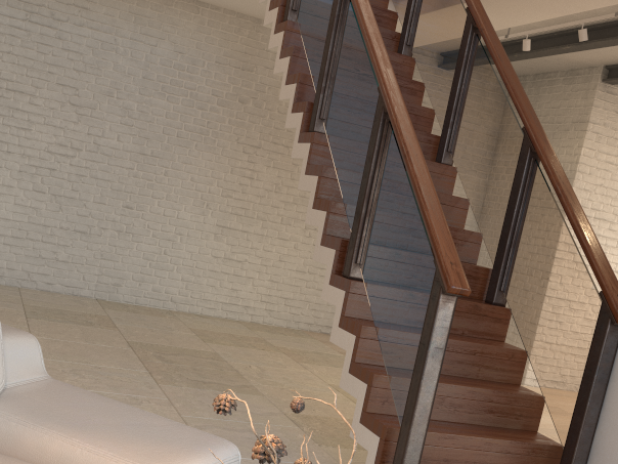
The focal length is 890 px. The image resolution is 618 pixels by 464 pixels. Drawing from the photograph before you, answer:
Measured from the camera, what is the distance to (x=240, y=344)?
7645 mm

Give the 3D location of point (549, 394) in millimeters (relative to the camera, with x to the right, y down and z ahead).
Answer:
(1216, 810, 4388)

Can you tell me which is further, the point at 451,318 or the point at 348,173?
the point at 348,173

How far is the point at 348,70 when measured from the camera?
17.5 ft

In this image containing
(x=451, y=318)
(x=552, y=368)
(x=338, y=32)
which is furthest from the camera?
(x=338, y=32)

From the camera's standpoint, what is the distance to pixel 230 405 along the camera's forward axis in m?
1.32

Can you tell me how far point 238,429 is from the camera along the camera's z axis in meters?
4.76

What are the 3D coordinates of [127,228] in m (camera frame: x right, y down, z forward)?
(-1.72, -0.01, 8.72)

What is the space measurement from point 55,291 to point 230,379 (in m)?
3.10

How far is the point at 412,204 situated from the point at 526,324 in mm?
1026

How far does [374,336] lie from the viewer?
4427 millimetres

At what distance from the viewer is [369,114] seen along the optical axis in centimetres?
492

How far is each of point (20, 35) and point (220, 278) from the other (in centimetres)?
275

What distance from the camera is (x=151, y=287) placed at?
883cm

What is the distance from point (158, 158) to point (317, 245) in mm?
3940

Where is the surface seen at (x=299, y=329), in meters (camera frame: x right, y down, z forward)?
(-0.10, 1.02, 9.37)

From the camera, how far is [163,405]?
4992 mm

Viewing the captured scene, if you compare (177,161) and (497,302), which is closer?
(497,302)

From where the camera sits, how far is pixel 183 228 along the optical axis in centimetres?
889

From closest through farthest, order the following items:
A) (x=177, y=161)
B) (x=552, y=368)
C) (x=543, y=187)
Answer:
(x=552, y=368) → (x=543, y=187) → (x=177, y=161)

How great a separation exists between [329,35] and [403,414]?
2.66 metres

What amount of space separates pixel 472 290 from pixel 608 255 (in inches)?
160

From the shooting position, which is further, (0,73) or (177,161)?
(177,161)
